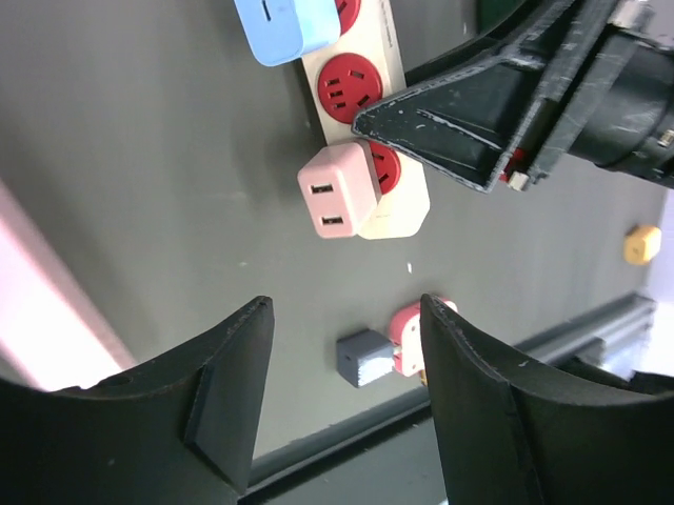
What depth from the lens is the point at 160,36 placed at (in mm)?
193

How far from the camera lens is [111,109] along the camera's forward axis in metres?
0.188

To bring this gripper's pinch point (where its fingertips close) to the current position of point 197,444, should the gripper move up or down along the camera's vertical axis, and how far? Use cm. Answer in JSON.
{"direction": "down", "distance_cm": 1.8}

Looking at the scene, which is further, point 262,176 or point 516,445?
point 262,176

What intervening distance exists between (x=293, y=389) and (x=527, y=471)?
245 mm

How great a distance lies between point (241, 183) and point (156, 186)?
0.046 meters

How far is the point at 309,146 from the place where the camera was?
0.253m

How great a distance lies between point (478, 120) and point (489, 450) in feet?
0.553

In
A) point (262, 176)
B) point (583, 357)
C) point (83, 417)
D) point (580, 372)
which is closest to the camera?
point (83, 417)

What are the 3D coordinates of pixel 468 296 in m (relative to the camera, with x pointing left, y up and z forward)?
(-0.118, -0.040, 0.386)

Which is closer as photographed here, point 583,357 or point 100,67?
point 100,67

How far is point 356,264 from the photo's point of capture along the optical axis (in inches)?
11.70

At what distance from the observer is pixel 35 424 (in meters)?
0.043

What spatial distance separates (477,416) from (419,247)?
25.6 cm

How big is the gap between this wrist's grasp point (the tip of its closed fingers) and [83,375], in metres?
0.114

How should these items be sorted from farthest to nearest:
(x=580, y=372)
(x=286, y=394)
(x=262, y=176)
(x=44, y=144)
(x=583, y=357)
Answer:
(x=583, y=357) > (x=580, y=372) > (x=286, y=394) > (x=262, y=176) > (x=44, y=144)

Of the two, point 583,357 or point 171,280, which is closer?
point 171,280

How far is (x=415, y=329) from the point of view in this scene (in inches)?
12.93

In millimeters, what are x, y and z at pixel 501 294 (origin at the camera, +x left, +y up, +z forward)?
(-164, -42, 421)

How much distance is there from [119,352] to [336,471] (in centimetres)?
21.1

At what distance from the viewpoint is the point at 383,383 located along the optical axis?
345mm

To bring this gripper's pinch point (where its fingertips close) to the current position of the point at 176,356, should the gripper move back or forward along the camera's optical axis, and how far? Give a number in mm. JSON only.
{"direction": "back", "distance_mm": 58}

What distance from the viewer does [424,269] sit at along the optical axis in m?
0.342

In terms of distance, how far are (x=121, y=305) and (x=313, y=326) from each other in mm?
123

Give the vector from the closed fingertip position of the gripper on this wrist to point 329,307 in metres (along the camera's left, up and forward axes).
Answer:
(0.010, -0.019, 0.143)

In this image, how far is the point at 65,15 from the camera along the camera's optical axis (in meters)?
0.171

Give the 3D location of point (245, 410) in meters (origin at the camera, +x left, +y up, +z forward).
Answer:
(0.027, -0.043, 0.113)
